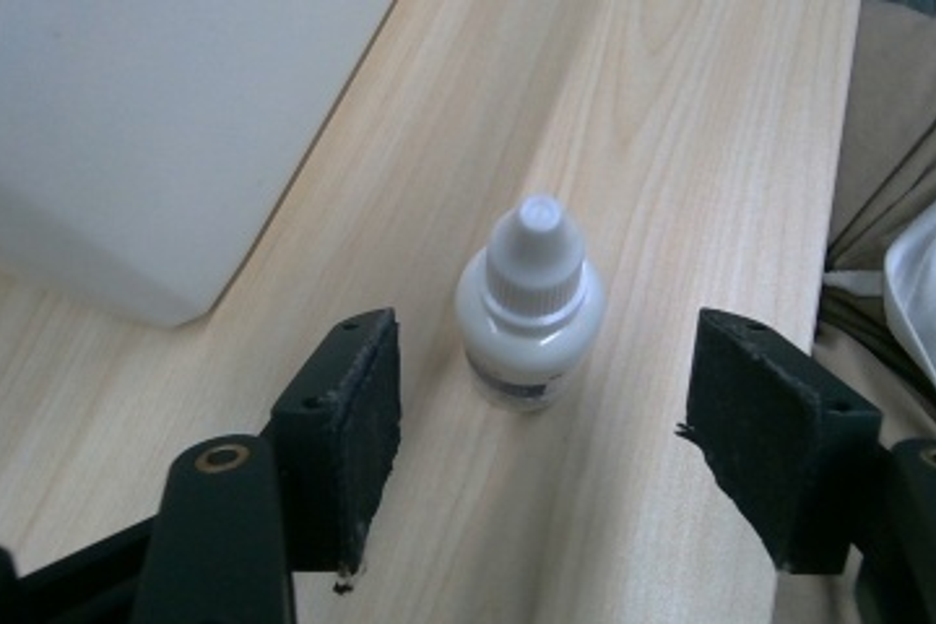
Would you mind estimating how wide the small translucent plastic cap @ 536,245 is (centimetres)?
1.6 centimetres

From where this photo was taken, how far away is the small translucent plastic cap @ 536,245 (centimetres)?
8.6 centimetres

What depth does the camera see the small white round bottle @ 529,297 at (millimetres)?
96 millimetres

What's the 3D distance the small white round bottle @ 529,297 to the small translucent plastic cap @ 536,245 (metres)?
0.012 metres

